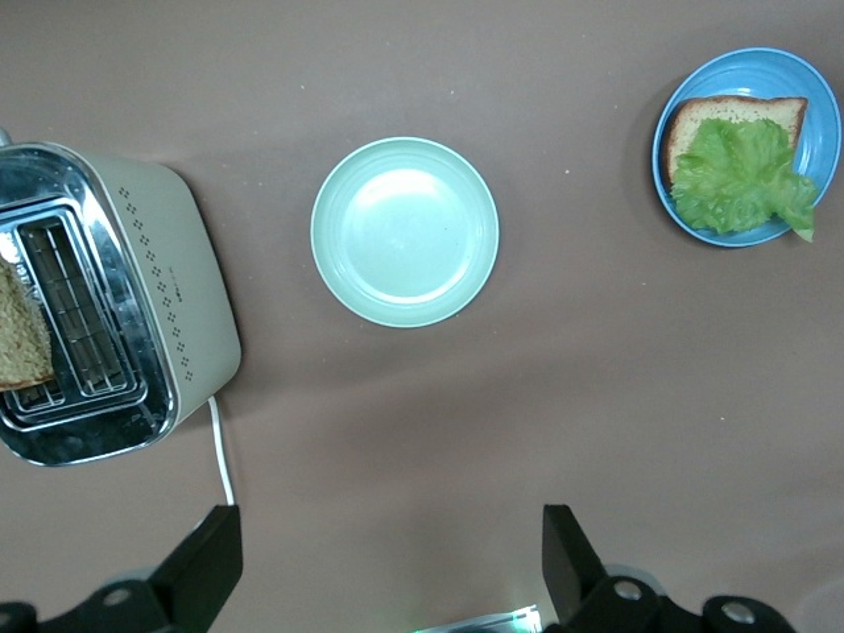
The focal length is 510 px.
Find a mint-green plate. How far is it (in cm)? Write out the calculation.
Pixel: (405, 218)
Opposite edges: (404, 137), (404, 326)
Apparent size = 326 - 137 = 189 px
Real size ~ 19.8 cm
Depth = focal length * real size / apparent size = 510 * 19.8 / 189 = 53.4 cm
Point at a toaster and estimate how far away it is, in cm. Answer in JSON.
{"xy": [103, 238], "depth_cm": 37.8}
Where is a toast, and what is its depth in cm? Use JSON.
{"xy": [786, 111], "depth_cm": 52.1}
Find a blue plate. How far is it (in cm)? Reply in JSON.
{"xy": [762, 73], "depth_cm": 53.1}
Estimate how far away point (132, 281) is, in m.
0.389
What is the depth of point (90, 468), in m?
0.610
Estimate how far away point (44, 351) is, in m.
0.398
